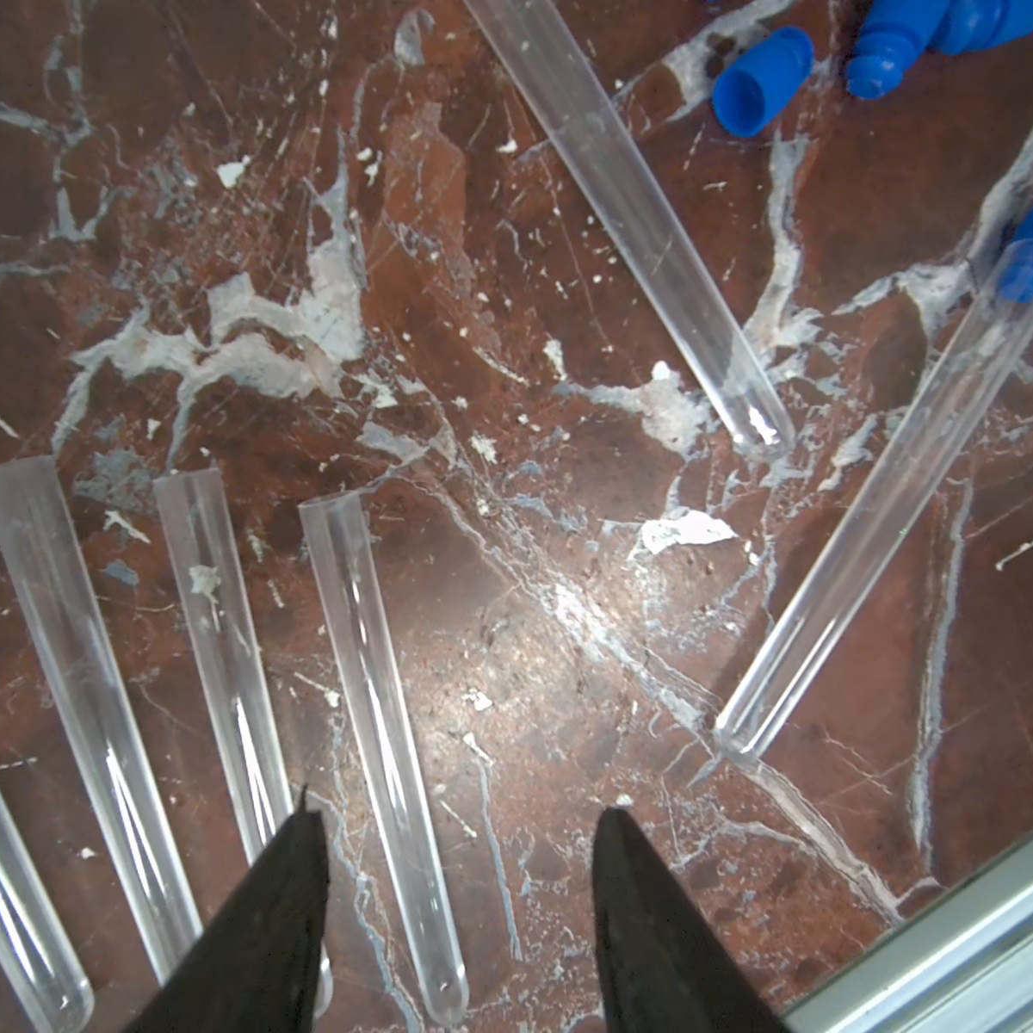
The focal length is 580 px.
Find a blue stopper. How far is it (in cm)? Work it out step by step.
Location: (762, 80)
Edge pixels: (740, 56), (787, 102)
Size in the image = sqrt((787 - 740)**2 + (102 - 56)**2) = 66 px
True size ~ 1.5 cm
Distance from the camera = focal length * true size / size in the image = 580 * 1.5 / 66 = 13.2 cm
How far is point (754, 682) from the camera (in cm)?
17.1
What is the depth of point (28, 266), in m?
0.138
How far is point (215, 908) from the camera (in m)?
0.169
